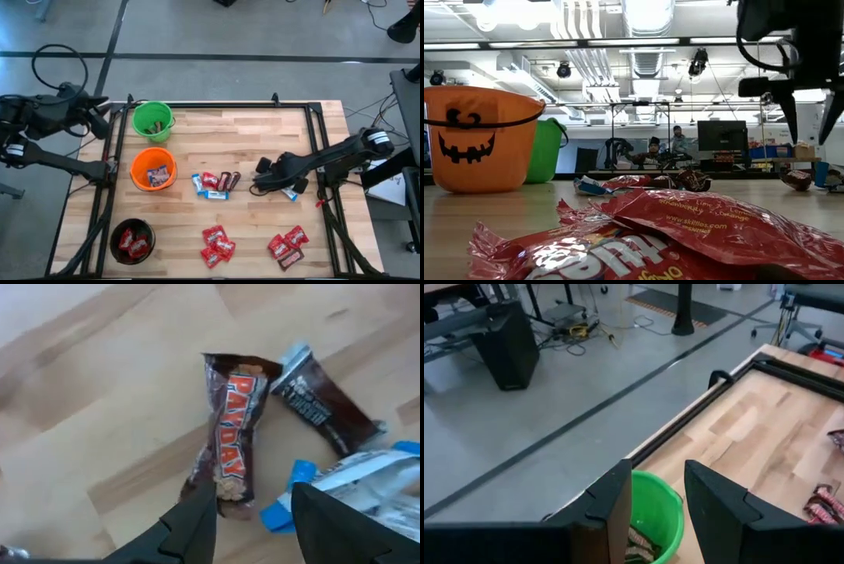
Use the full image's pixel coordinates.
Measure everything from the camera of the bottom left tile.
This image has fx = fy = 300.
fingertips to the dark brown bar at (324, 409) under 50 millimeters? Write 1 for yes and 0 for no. 0
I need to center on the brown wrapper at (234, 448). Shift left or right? Left
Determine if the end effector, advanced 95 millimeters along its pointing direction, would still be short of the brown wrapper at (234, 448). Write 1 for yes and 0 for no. 0
